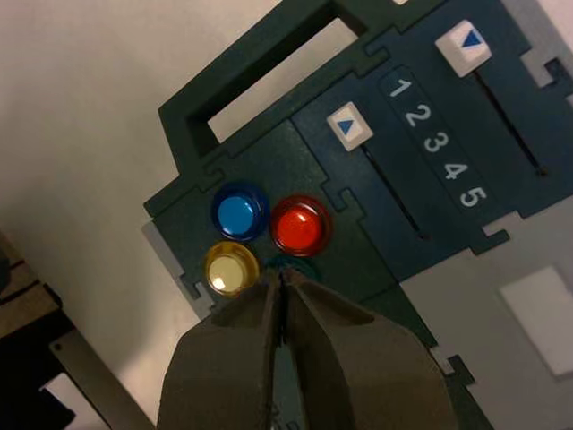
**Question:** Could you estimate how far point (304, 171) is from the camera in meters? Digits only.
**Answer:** 0.193

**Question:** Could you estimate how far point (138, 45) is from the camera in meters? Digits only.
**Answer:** 0.291

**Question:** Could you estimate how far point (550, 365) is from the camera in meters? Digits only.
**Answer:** 0.188

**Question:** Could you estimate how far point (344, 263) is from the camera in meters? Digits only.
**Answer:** 0.198

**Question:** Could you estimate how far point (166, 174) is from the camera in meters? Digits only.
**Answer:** 0.305

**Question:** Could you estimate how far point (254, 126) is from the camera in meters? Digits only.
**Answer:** 0.194

